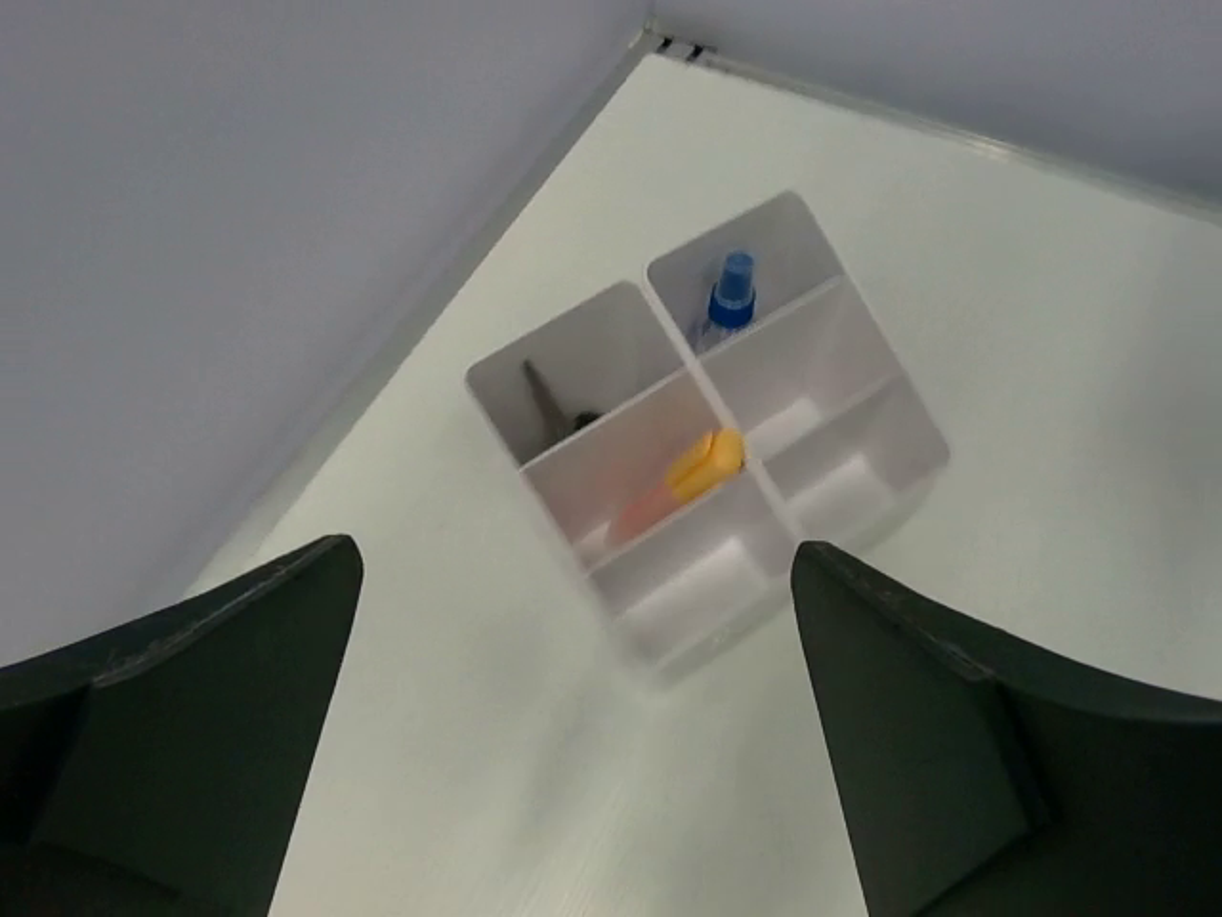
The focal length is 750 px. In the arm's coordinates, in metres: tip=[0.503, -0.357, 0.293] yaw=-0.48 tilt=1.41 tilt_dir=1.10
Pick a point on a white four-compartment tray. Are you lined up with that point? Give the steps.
White four-compartment tray: at (846, 447)
Where the gripper would land if lowered vertically: (622, 762)
Error right in the picture ≈ 0.124 m
Error up in the picture ≈ 0.155 m
Picture right, in the arm's axes = (cos(yaw), sin(yaw)) = (cos(-0.48), sin(-0.48)) = (0.887, -0.462)
Picture up, in the arm's axes = (-sin(yaw), cos(yaw)) = (0.462, 0.887)
Move = error right × picture right + error up × picture up = 0.124 × (0.887, -0.462) + 0.155 × (0.462, 0.887) = (0.182, 0.080) m
Target = tip + move = (0.503, -0.357) + (0.182, 0.080) = (0.685, -0.277) m
Distance to move = √(0.182² + 0.080²) = 0.199 m
Lined up (within 0.02 m)? 0.199 ≥ 0.02, so no
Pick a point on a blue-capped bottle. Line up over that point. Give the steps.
Blue-capped bottle: at (732, 300)
Where the gripper would land if lowered vertically: (622, 762)
Error right in the picture ≈ 0.058 m
Error up in the picture ≈ 0.190 m
Picture right, in the arm's axes = (cos(yaw), sin(yaw)) = (cos(-0.48), sin(-0.48)) = (0.887, -0.462)
Picture up, in the arm's axes = (-sin(yaw), cos(yaw)) = (0.462, 0.887)
Move = error right × picture right + error up × picture up = 0.058 × (0.887, -0.462) + 0.190 × (0.462, 0.887) = (0.139, 0.142) m
Target = tip + move = (0.503, -0.357) + (0.139, 0.142) = (0.642, -0.215) m
Distance to move = √(0.139² + 0.142²) = 0.199 m
Lined up to begin with (within 0.02 m)? 0.199 ≥ 0.02, so no
